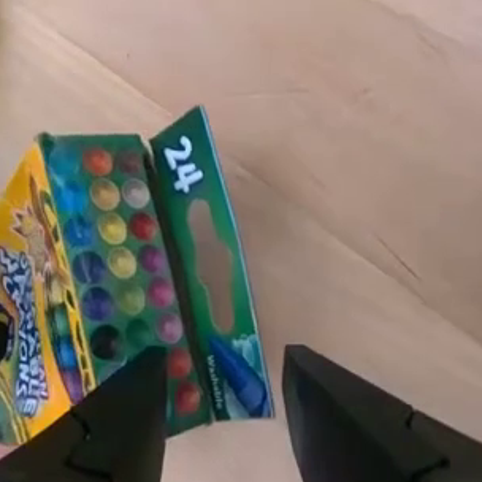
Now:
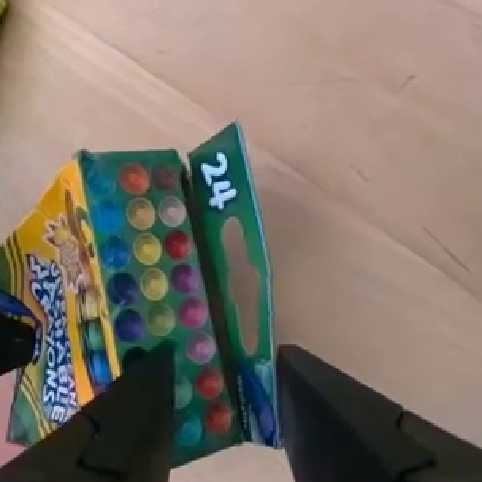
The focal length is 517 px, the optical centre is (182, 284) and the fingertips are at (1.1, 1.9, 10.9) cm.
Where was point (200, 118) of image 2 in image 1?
[163, 118]
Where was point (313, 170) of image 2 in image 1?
[270, 174]
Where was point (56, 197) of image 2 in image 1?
[21, 184]
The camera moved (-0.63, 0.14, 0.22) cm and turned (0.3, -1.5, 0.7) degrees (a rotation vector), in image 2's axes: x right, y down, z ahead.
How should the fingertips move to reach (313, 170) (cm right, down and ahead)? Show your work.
Match in image 1: (270, 174)
Lens distortion: small
Corrected for the turn = (270, 174) rotated by (-0.3, 1.5, -0.7) degrees = (283, 175)
Disparity in x = 283 - 313 = -30 px
Pixels from centre = 283 - 182 = 101 px
Depth = (focal length * move right - pixels from centre * move ahead) / disparity = (517 * (-0.63) - 101 * 0.22) / (-30) = (-325.71 - 22.22) / (-30) = -347.93 / (-30) = 11.6 cm
Right of the camera = (x - centre x) * depth / focal length = (313 - 182) * 11.6 / 517 = 2.9 cm
Down from the camera = (y - centre y) * depth / focal length = (170 - 284) * 11.6 / 517 = -2.6 cm
Offset = (right, down, depth) - fingertips = (2.9, -2.6, 11.6) - (1.1, 1.9, 10.9) = (1.8, -4.5, 0.7) cm
Would the fingertips close on that exact spot? no
